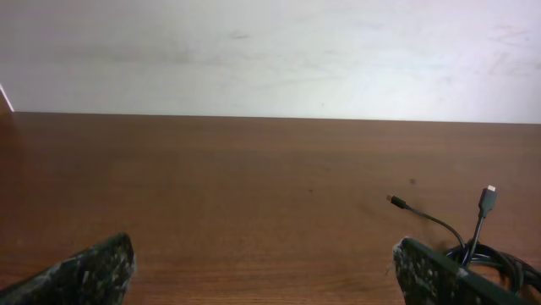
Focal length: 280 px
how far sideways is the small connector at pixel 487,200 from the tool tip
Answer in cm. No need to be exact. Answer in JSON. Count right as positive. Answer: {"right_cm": 24}
